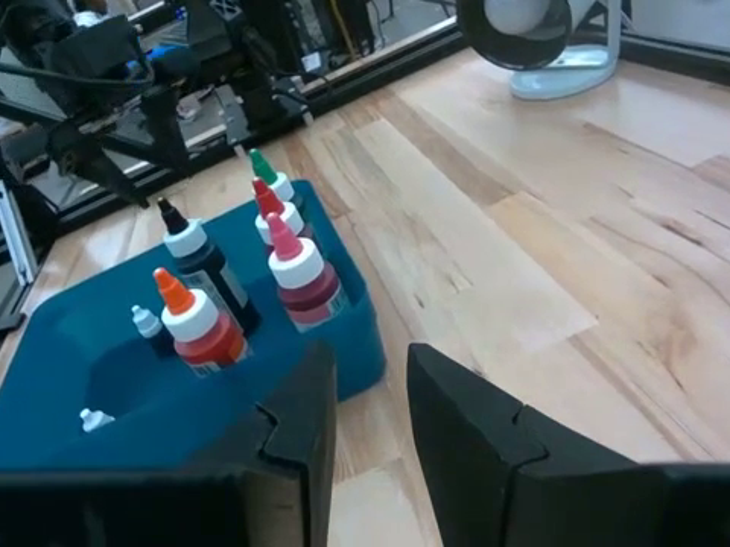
Depth estimate for the point at (712, 146), please. Use cm. A rough figure will do. Leave out the unit.
37
Depth estimate for the point at (469, 201), please. Use cm. A rough figure will do. Leave out the unit.
42
Depth estimate for the point at (300, 269), please. Use cm. A rough figure will do. Leave out the unit.
25
